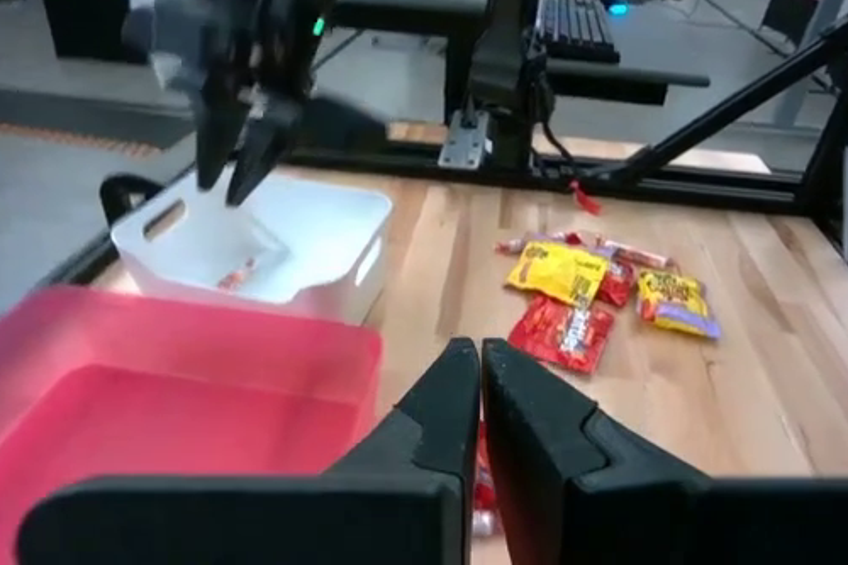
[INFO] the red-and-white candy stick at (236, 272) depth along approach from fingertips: 37.4cm.
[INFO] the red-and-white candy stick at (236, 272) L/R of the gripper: Left.
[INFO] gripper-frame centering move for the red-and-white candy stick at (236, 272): 19.0cm left / 12.3cm down.
